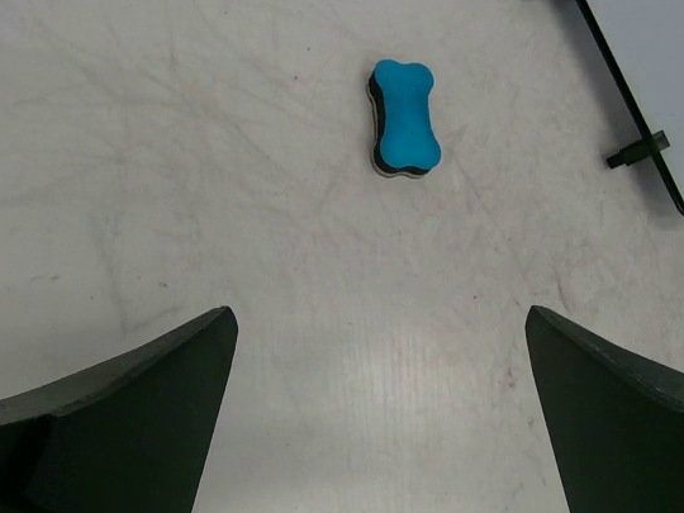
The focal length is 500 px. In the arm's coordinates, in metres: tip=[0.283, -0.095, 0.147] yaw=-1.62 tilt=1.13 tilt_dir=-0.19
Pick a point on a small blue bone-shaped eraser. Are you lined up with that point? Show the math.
Small blue bone-shaped eraser: pixel (405, 148)
Going straight down, the gripper lands at: (312, 344)
Gap right in the picture ≈ 0.049 m
Gap up in the picture ≈ 0.115 m
Picture right, in the arm's axes = (cos(yaw), sin(yaw)) = (cos(-1.62), sin(-1.62)) = (-0.049, -0.999)
Picture up, in the arm's axes = (-sin(yaw), cos(yaw)) = (0.999, -0.049)
Move = gap right × picture right + gap up × picture up = 0.049 × (-0.049, -0.999) + 0.115 × (0.999, -0.049) = (0.112, -0.055) m
Target = tip + move = (0.283, -0.095) + (0.112, -0.055) = (0.395, -0.150) m
Length of the move = √(0.112² + (-0.055)²) = 0.125 m
Lined up (within 0.02 m)? 0.125 ≥ 0.02, so no
